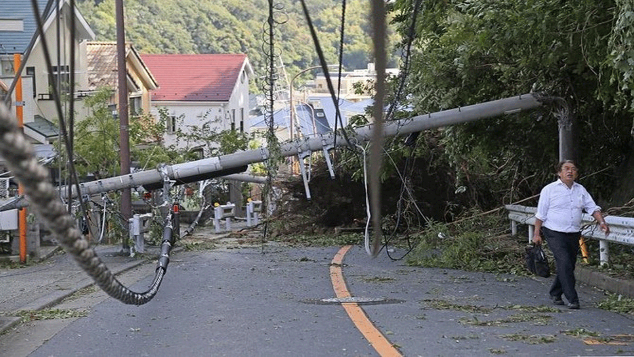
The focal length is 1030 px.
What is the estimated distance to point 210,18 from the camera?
110 ft

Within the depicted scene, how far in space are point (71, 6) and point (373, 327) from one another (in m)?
5.59

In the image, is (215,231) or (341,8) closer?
(341,8)

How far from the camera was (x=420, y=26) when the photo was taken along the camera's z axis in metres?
19.5

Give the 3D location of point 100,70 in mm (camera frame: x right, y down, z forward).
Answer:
(-9005, -4474, 42844)

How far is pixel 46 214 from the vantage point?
11.7ft

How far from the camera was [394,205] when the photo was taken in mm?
27688

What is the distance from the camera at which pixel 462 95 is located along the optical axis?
19.2 meters

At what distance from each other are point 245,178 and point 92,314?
2199cm

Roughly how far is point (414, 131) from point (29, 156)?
16.5 meters

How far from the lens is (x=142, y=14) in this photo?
5322 cm

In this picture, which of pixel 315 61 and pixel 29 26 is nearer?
pixel 315 61

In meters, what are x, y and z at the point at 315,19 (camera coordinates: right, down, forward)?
(-0.02, -1.79, 11.59)

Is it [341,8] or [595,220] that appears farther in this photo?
[595,220]

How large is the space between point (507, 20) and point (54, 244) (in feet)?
51.0

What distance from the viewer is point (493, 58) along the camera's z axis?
17984 mm

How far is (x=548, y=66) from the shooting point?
16.1 meters

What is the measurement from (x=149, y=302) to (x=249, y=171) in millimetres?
33845

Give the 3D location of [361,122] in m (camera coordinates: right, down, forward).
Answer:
(0.93, -1.15, 21.22)

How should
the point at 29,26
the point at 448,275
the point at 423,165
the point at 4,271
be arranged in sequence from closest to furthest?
the point at 448,275 → the point at 4,271 → the point at 423,165 → the point at 29,26

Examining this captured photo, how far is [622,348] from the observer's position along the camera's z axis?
8.68 metres

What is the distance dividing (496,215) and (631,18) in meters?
11.6

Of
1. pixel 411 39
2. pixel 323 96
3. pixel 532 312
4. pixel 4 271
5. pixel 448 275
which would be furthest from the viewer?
pixel 323 96
